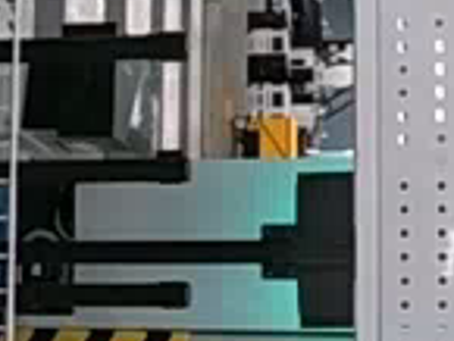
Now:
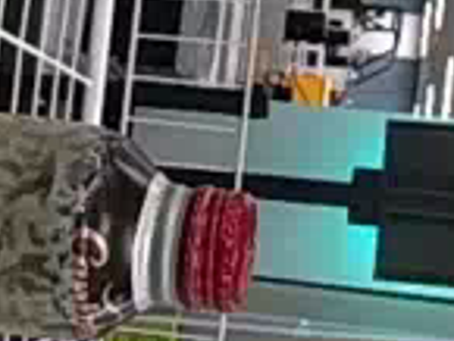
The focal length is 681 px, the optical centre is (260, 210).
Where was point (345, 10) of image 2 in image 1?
[306, 48]
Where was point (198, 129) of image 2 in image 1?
[139, 193]
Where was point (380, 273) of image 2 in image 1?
[306, 321]
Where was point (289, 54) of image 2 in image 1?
[254, 97]
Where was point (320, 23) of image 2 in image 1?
[282, 64]
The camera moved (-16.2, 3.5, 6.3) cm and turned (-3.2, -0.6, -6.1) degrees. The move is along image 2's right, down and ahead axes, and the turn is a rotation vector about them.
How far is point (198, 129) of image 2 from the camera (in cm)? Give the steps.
Match in image 1: (139, 193)
Lens distortion: small
Without the rotation = (139, 193) rotated by (3.2, 0.6, 6.1) degrees = (150, 143)
Shift in x = 150 - 198 = -48 px
Pixels from centre = 150 - 260 = -110 px
Depth = (focal length × move right - pixels from centre × move ahead) / shift = (681 × (-16.2) - (-110) × 6.3) / (-48) = (-11032.2 - (-693)) / (-48) = -10339.2 / (-48) = 215.4 cm
